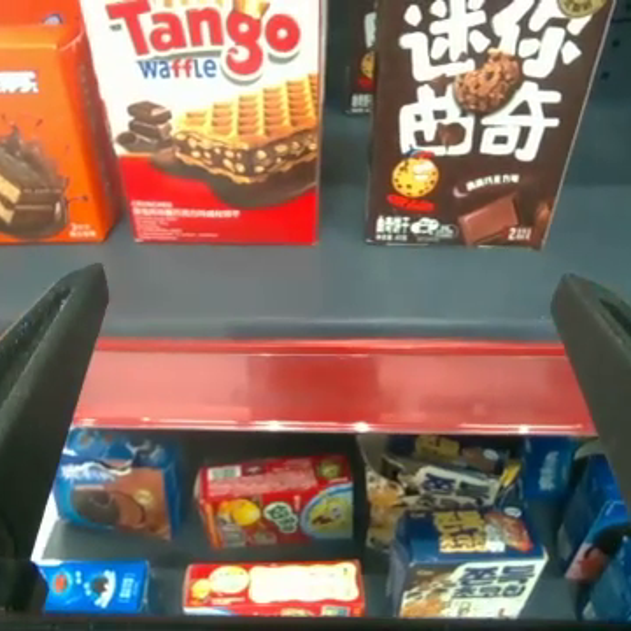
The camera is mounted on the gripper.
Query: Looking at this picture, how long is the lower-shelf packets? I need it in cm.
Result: The estimate for the length of the lower-shelf packets is 14.7 cm.
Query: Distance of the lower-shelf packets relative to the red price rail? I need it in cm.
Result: The segment joining the red price rail and the lower-shelf packets has a length of 34.3 cm.
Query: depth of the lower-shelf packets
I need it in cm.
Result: From where the picture was taken, the lower-shelf packets is about 56.4 cm away.
